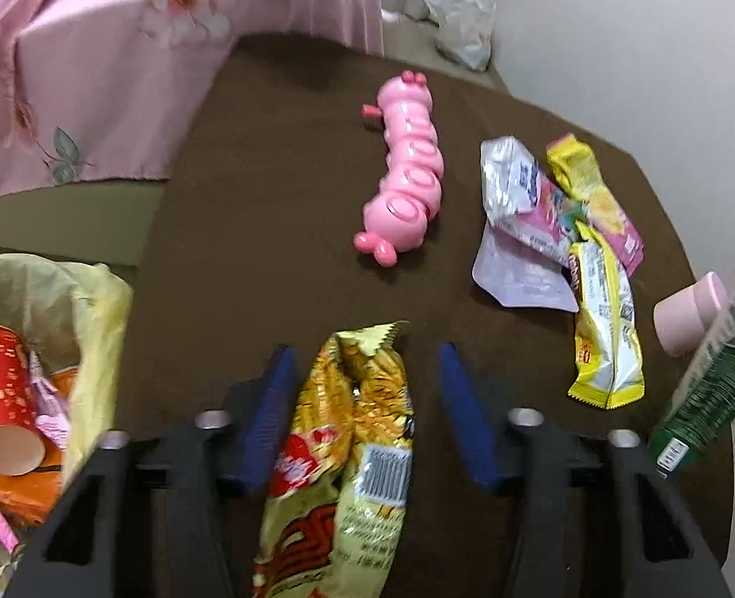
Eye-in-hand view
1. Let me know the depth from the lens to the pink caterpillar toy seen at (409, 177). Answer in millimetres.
171 mm.
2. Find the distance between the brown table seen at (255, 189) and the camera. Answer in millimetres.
169 mm.
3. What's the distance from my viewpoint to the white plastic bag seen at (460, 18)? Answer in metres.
1.134 m.
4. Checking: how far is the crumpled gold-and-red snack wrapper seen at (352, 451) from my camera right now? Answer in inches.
4.4 in.
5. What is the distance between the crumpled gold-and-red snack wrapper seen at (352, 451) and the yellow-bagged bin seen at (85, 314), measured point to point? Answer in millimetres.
144 mm.
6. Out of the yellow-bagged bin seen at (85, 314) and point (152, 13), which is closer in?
The yellow-bagged bin seen at (85, 314).
